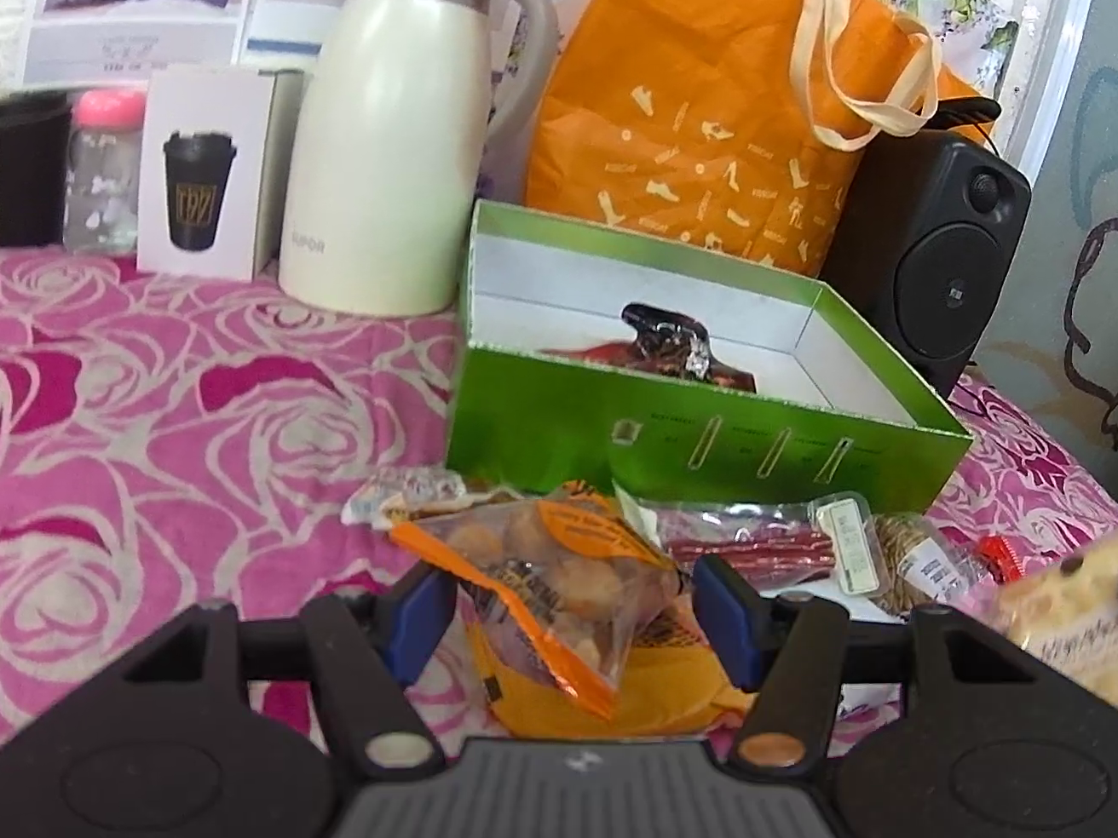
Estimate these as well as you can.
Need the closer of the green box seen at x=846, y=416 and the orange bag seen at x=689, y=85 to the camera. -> the green box
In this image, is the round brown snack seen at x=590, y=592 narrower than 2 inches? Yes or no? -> yes
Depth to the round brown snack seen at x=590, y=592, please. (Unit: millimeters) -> around 138 millimeters
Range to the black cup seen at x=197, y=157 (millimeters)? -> around 335 millimeters
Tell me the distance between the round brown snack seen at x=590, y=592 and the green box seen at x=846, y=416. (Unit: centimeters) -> around 19.4 centimeters
